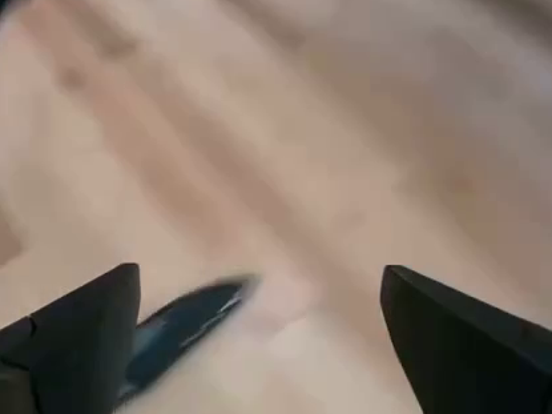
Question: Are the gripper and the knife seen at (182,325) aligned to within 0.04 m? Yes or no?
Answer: No

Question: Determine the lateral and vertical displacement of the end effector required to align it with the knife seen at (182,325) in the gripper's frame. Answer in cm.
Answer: 3.4 cm left; 10.3 cm down

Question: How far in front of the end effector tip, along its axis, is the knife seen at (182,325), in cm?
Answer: Around 12.7 cm

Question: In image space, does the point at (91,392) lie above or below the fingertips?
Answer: Below

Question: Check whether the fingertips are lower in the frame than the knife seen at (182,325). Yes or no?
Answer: No

